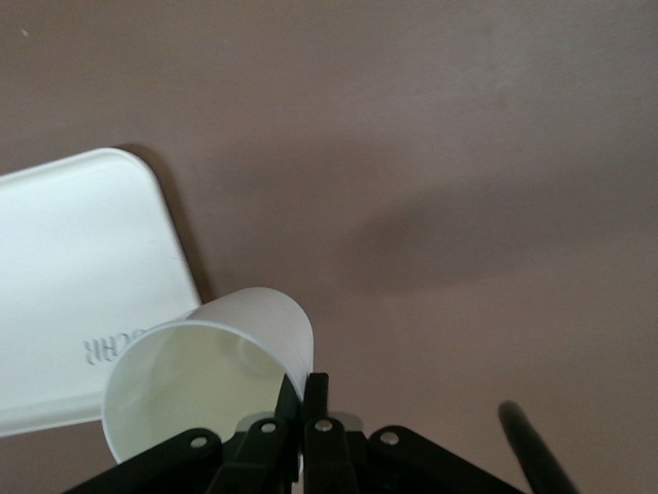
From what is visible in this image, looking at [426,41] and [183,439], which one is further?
[426,41]

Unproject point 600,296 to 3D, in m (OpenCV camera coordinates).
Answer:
(0.204, 0.036, 0.298)

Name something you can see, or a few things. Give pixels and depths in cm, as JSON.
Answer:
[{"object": "cream bear-printed tray", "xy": [62, 258], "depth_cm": 32.1}, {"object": "cup", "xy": [221, 376], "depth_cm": 20.2}]

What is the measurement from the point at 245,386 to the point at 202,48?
0.22 m

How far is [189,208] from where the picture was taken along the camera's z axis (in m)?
0.30

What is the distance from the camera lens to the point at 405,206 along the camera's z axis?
29.0 cm

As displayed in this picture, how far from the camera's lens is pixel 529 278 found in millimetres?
298

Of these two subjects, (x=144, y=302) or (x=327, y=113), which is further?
(x=144, y=302)

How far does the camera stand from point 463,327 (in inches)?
12.34

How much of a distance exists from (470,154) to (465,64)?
2.33 inches

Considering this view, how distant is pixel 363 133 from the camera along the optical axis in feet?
0.91

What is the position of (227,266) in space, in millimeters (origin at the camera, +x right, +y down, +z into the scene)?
(-82, 14, 315)

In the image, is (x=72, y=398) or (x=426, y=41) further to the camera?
(x=72, y=398)

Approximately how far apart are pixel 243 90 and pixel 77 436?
0.36 m

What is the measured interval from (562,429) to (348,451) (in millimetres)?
313

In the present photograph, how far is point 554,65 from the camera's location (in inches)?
10.11

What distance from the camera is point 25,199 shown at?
309mm

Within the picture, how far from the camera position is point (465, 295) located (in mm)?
306
